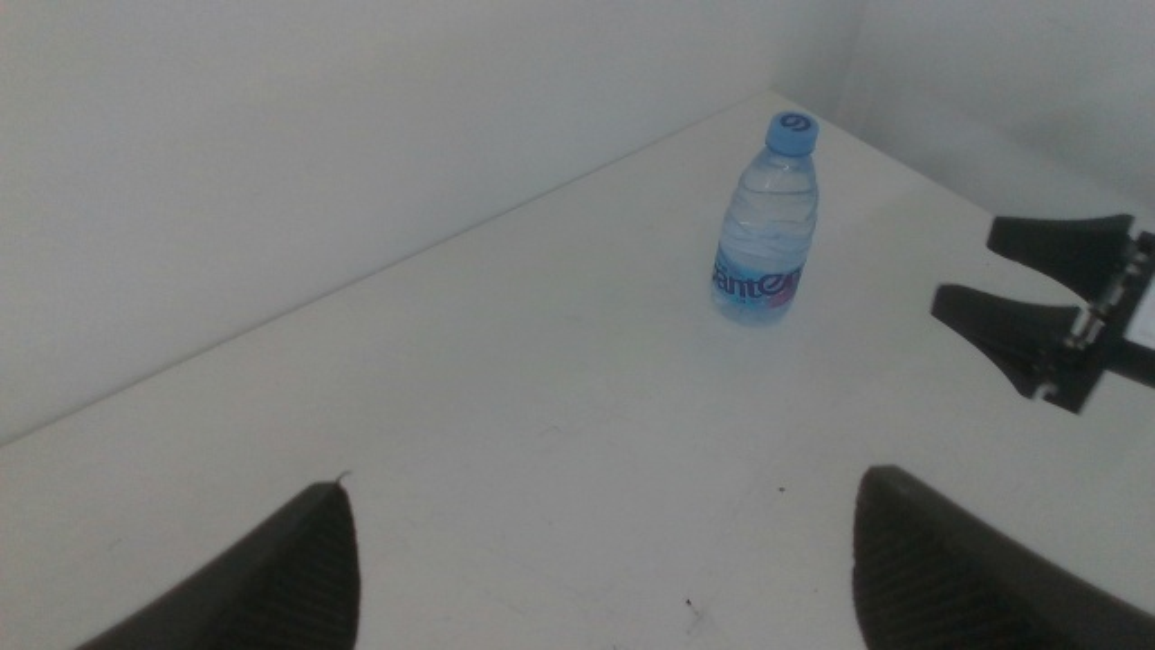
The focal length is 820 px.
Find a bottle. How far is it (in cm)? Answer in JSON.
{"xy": [764, 242], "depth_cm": 56.1}
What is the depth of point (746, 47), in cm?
83.0
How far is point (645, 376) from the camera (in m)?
0.615
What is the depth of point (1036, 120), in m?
0.819
